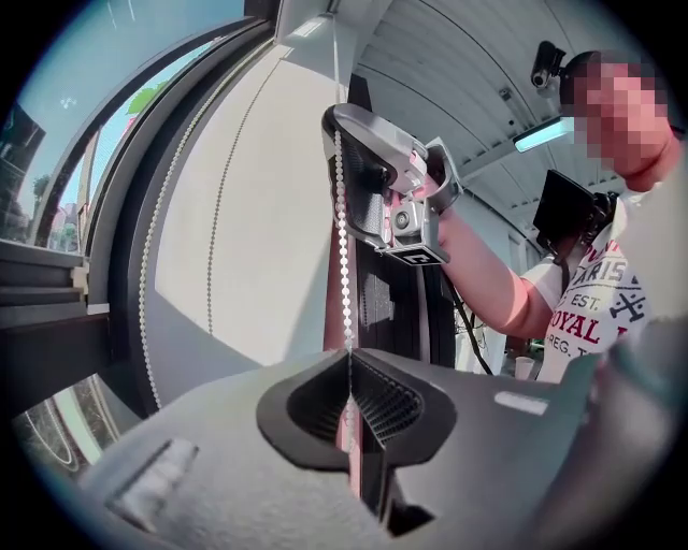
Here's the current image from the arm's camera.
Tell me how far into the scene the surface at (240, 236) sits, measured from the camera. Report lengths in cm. ~18.6 cm
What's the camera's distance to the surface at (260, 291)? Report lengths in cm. ~18.9 cm
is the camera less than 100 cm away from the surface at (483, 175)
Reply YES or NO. NO
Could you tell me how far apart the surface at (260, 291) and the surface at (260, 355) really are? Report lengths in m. ~0.081 m
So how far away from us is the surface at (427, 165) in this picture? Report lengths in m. ~0.155 m
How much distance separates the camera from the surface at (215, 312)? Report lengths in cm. ~17.0 cm
